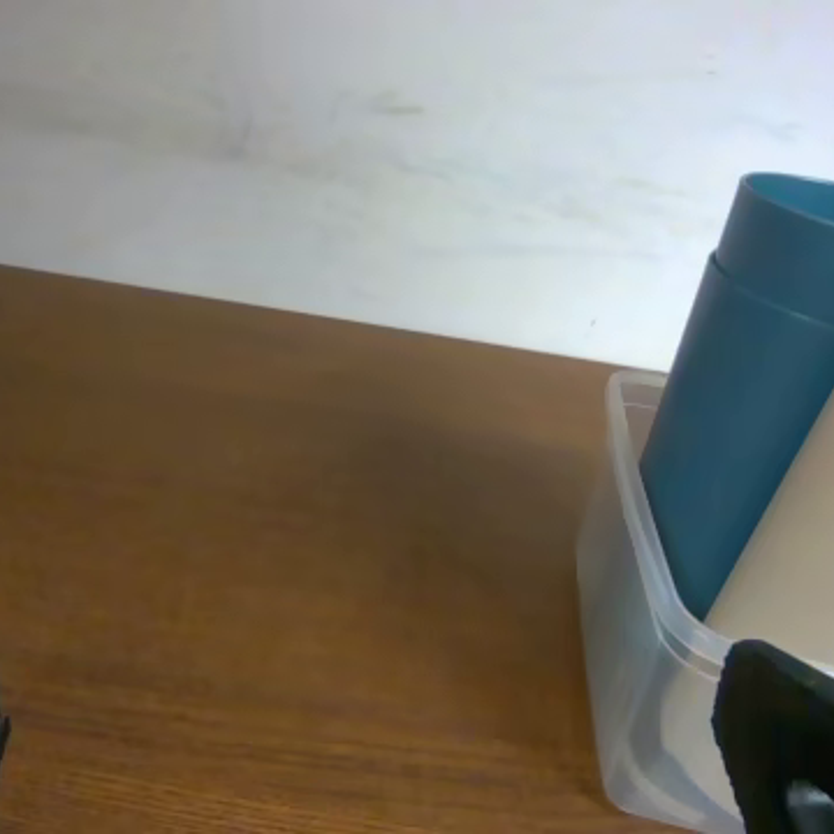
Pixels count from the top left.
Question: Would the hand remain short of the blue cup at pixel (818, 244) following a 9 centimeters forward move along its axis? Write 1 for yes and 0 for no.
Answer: 1

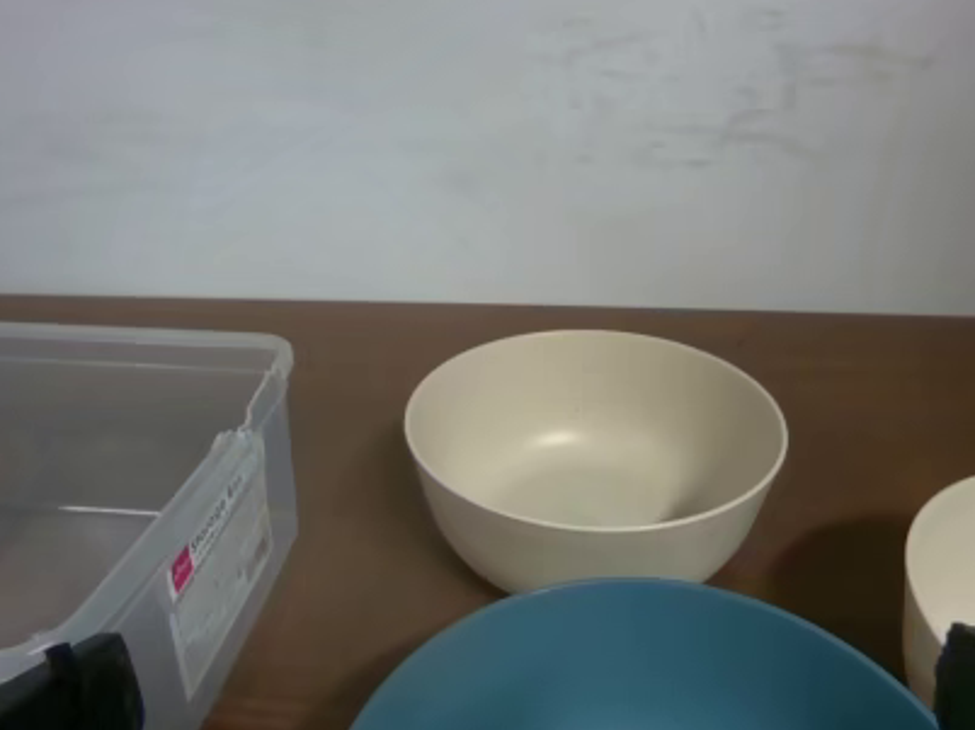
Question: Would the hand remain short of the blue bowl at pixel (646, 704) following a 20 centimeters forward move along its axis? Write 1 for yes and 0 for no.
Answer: 0

